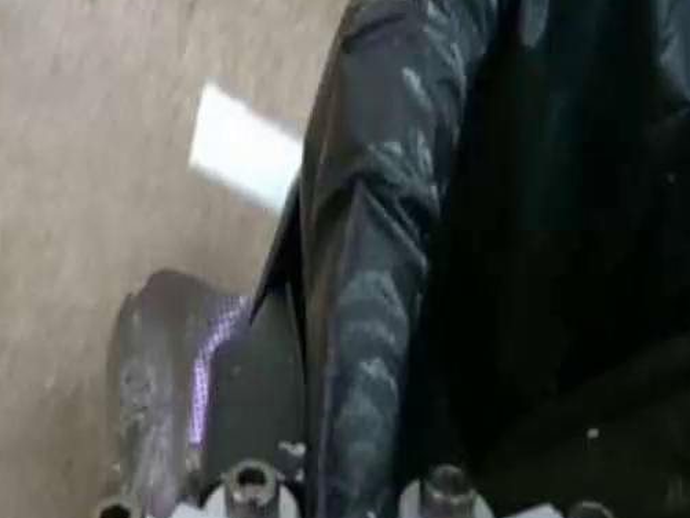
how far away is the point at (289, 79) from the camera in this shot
about 19.9 in
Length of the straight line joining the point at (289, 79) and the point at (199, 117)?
about 3.3 in
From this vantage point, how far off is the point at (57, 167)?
about 15.1 in
